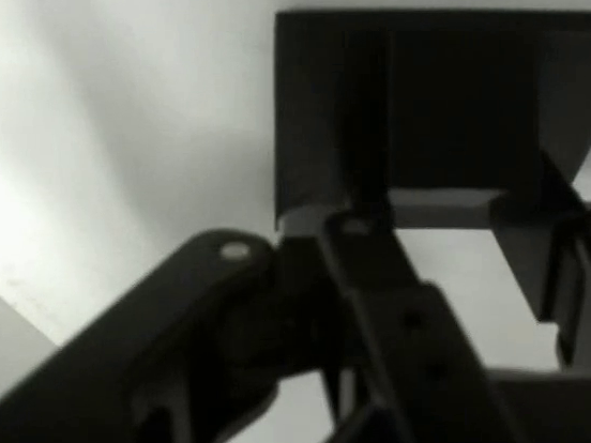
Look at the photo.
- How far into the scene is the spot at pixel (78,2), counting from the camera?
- Somewhere near 15cm.
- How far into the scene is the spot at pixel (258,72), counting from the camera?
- Somewhere near 17cm.
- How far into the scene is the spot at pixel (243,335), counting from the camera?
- Somewhere near 12cm.
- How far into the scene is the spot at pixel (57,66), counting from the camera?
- Somewhere near 17cm.
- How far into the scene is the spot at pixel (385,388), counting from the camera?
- Somewhere near 8cm.
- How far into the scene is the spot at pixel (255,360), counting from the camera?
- Somewhere near 12cm.
